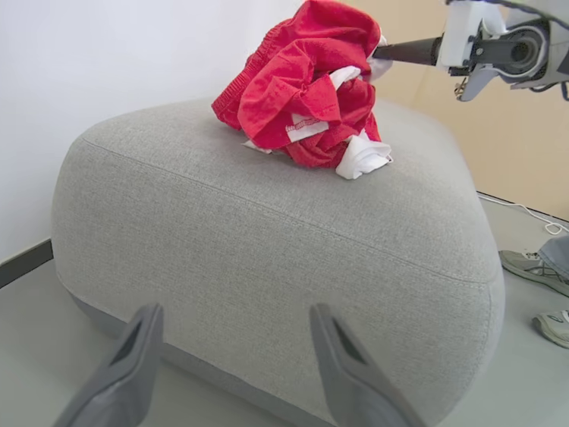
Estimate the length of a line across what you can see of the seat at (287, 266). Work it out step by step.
Real size ≈ 51.3 cm
Endpoints: (54, 261), (500, 271)
Size in pixels = √((500 - 54)² + (271 - 261)²) = 446 px
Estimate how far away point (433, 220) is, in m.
0.370
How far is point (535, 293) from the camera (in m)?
1.026
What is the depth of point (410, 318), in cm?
33.9
